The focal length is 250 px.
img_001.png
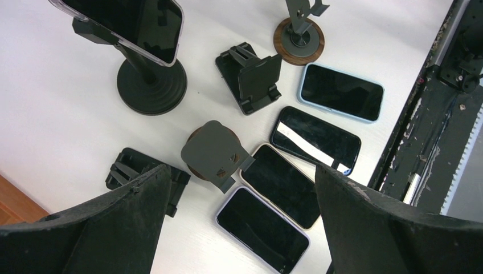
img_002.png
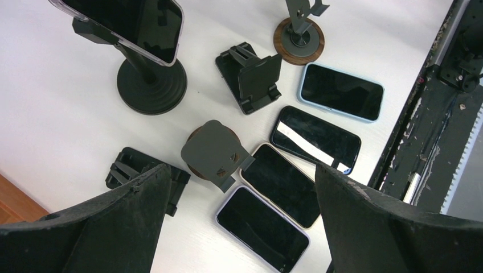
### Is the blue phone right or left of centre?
Right.

